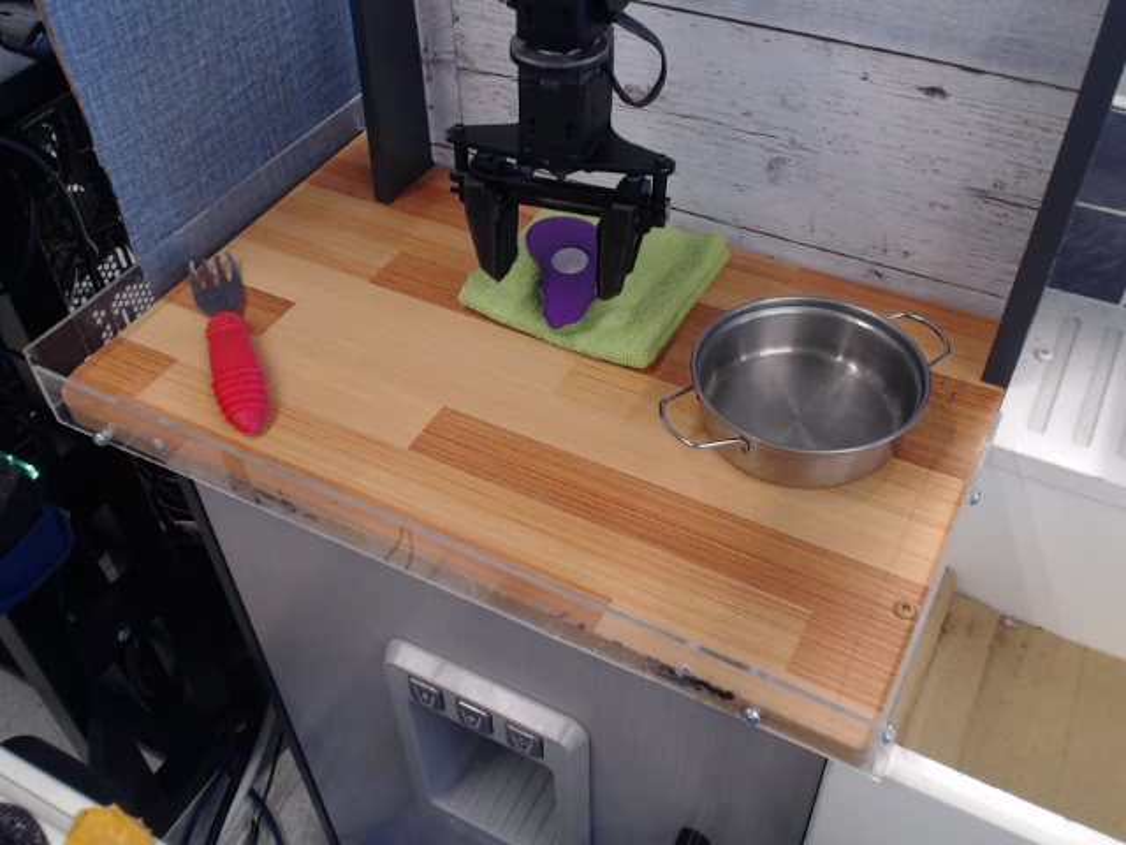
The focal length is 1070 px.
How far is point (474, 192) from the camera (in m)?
0.474
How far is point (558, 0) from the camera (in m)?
0.410
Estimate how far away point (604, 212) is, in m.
0.458
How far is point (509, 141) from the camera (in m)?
0.466
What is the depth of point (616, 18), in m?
0.426
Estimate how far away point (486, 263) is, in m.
0.498
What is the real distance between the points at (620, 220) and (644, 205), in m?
0.013
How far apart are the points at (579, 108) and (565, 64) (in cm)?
2.2
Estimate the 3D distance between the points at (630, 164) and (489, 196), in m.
0.065
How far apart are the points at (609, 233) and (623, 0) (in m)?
0.094
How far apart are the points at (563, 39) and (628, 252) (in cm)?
9.5
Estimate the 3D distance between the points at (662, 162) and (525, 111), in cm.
6.1
